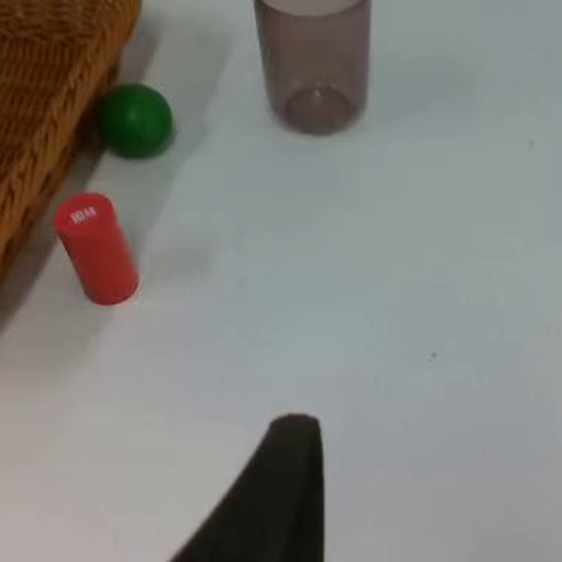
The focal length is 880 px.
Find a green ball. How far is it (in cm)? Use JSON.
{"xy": [136, 117], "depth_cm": 51.9}
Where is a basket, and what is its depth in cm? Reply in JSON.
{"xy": [16, 26], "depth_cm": 60.6}
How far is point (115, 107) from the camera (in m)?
0.521
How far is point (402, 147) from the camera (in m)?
0.554
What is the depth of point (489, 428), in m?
0.429
